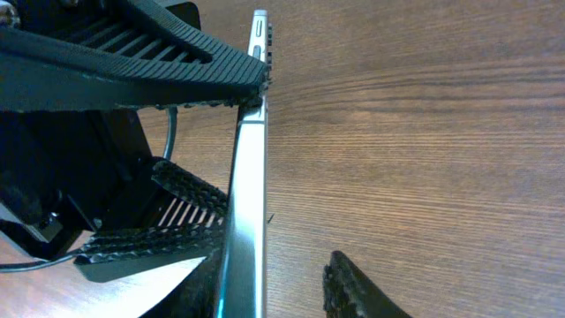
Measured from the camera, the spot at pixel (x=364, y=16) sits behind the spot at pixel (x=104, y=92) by 190 mm.
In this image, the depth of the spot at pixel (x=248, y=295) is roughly 62 mm.
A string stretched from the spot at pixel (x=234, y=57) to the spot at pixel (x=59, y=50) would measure 41 mm.
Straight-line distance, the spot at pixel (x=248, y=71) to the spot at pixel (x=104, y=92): 36 mm.
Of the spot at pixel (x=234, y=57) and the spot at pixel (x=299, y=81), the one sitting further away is the spot at pixel (x=299, y=81).
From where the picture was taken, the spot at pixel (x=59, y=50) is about 62 mm away.
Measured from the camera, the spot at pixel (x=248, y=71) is 80 mm away.
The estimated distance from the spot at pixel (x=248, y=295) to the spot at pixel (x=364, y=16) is 263 mm.
